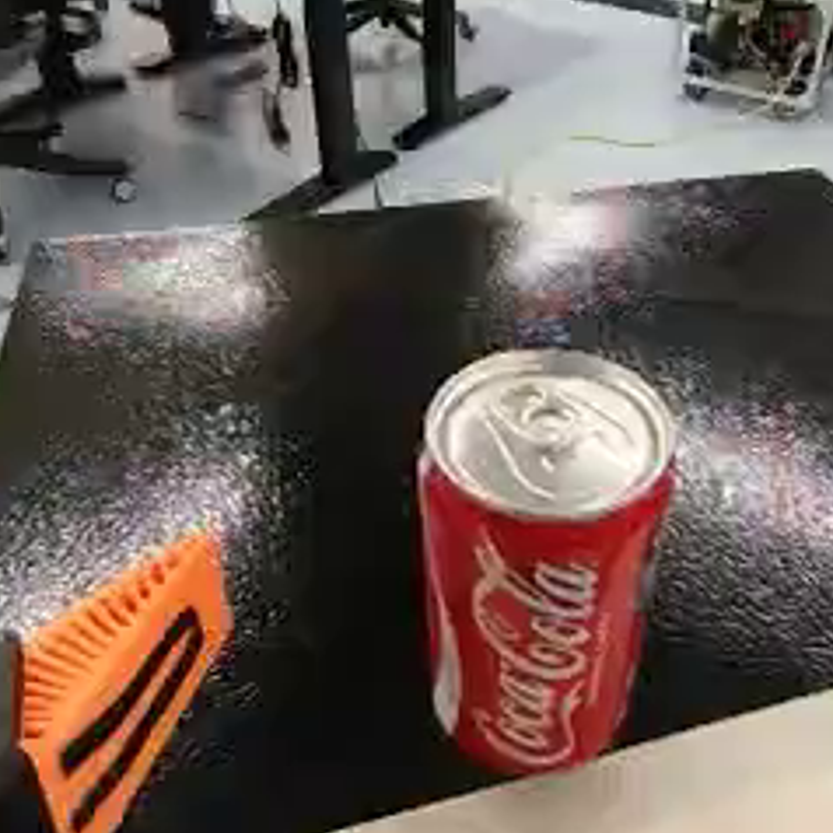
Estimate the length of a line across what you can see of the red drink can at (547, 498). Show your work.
Actual size ≈ 11.3 cm
Edges: (547, 351), (547, 768)
Size in the image = 768 − 351 = 417 px
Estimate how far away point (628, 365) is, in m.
0.376
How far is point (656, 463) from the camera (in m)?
0.185
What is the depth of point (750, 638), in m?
0.266
